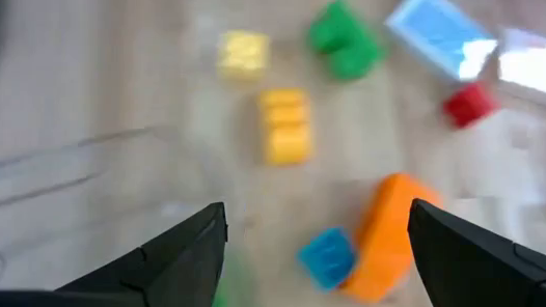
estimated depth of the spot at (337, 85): 29.8 cm
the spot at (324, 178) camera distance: 26.9 cm
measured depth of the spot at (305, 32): 31.1 cm
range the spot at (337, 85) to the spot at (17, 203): 25.5 cm
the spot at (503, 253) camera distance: 6.7 cm
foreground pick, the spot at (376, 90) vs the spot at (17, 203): The spot at (17, 203)
